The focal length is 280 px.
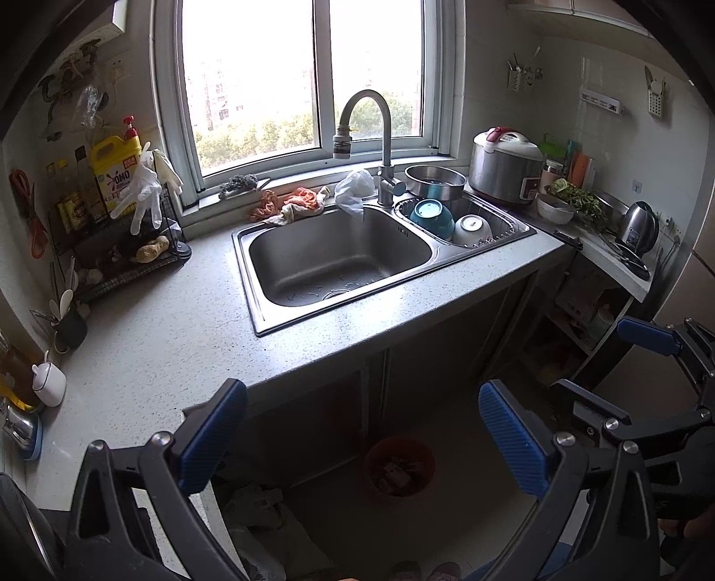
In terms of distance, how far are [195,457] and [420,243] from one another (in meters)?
0.627

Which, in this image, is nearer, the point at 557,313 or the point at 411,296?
the point at 411,296

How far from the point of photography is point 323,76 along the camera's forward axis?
638 mm

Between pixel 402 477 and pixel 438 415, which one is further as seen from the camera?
pixel 438 415

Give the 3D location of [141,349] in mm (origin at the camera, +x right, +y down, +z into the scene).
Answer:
(-405, 93, 371)

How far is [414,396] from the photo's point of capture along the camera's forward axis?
0.724 metres

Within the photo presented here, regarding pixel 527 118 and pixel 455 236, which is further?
pixel 527 118

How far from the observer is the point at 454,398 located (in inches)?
40.84

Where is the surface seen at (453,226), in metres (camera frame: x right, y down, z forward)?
(0.255, -0.200, 0.704)

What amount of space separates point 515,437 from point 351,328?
1.137 feet

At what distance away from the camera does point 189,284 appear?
1.661ft

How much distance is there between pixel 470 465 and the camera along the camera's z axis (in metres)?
0.825

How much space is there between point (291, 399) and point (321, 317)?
14.0 cm

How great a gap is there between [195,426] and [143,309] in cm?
56.4

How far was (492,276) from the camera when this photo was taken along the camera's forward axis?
501 mm

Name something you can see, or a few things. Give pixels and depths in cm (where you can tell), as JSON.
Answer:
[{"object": "red trash bin", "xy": [399, 467], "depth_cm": 80.7}, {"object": "wire rack", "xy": [130, 264]}, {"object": "rice cooker", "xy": [505, 166], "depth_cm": 67.5}, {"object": "steel double sink", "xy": [264, 320], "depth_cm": 42.7}, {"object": "crumpled clear plastic bag", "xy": [354, 192]}]

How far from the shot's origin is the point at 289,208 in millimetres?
677

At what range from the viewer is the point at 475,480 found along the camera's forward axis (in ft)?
2.553
